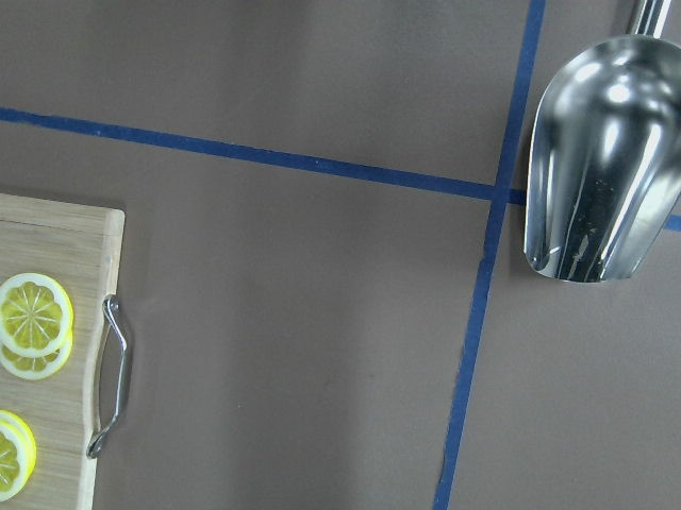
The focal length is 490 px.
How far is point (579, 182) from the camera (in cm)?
30.2
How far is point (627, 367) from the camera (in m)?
0.328
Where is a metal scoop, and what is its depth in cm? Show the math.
Position in the image: (603, 183)
Edges: (598, 280), (613, 38)
Apparent size = √((613 - 598)² + (280 - 38)²) = 242 px
Actual size ≈ 14.3 cm
Depth = focal length × actual size / apparent size = 490 × 14.3 / 242 = 29.0 cm
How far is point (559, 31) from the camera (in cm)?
32.4
